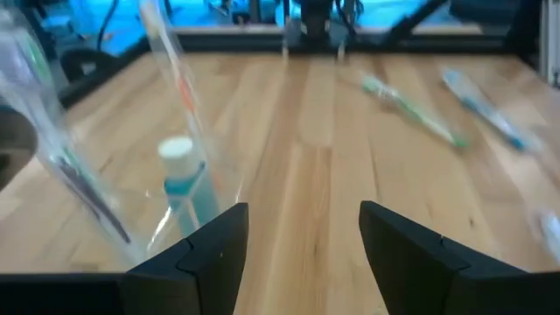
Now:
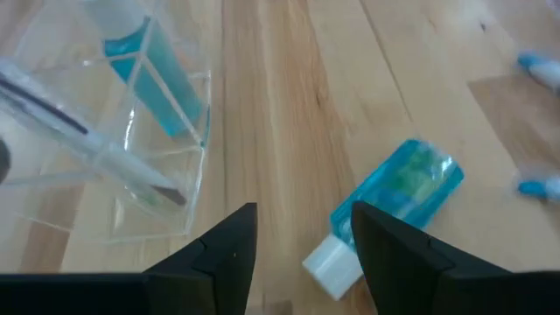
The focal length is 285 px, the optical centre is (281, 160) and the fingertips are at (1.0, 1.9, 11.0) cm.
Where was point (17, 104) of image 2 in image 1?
[94, 213]
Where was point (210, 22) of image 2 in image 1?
[251, 155]
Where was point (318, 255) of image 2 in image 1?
out of view
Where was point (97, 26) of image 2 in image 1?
[165, 167]
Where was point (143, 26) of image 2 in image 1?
[197, 174]
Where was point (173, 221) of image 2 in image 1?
out of view
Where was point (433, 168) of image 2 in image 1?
out of view
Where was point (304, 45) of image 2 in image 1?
[318, 197]
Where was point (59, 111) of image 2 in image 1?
[118, 222]
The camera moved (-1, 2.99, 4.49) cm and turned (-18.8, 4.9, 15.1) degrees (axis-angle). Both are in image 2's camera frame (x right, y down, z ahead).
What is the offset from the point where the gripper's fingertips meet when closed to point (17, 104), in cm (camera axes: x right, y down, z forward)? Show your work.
Same point in image 1: (94, 213)
Lens distortion: small
Corrected for the turn = (94, 213) rotated by (18.8, -4.9, -15.1) degrees = (74, 171)
Parallax in y = 171 - 104 = 67 px
Pixels from centre = 171 - 160 = 11 px
Depth = (focal length * move down - pixels from centre * move ahead) / parallax = (285 * 2.99 - 11 * 4.49) / 67 = (852.15 - 49.39) / 67 = 802.76 / 67 = 12.0 cm
Right of the camera ≈ -11.3 cm
Down from the camera ≈ -2.4 cm
Offset = (right, down, depth) - fingertips = (-11.3, -2.4, 12.0) - (1.0, 1.9, 11.0) = (-12.3, -4.3, 1.0) cm
Between the fingers? no
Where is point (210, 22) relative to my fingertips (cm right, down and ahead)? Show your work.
Same point in image 1: (251, 155)
Lens distortion: small
Corrected for the turn = (251, 155) rotated by (18.8, -4.9, -15.1) degrees = (210, 70)
Parallax in y = 70 - 22 = 48 px
Pixels from centre = 70 - 160 = -90 px
Depth = (focal length * move down - pixels from centre * move ahead) / parallax = (285 * 2.99 - (-90) * 4.49) / 48 = (852.15 - (-404.1)) / 48 = 1256.25 / 48 = 26.2 cm
Right of the camera = (x - centre x) * depth / focal length = (210 - 281) * 26.2 / 285 = -6.5 cm
Down from the camera = (y - centre y) * depth / focal length = (22 - 160) * 26.2 / 285 = -12.7 cm
Offset = (right, down, depth) - fingertips = (-6.5, -12.7, 26.2) - (1.0, 1.9, 11.0) = (-7.5, -14.6, 15.2) cm
Between the fingers? no
